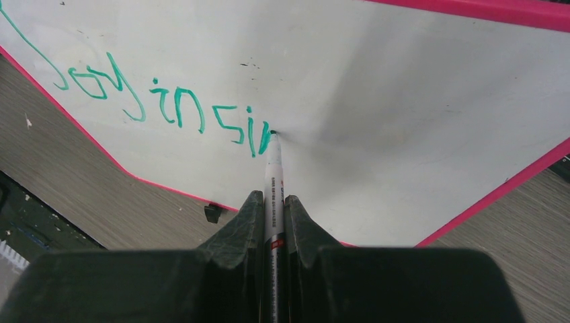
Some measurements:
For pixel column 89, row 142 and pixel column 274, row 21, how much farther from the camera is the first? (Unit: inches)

11.3 inches

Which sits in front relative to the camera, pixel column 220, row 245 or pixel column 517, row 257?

pixel column 220, row 245

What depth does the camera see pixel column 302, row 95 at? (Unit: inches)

6.1 inches

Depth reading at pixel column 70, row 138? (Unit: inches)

16.4 inches

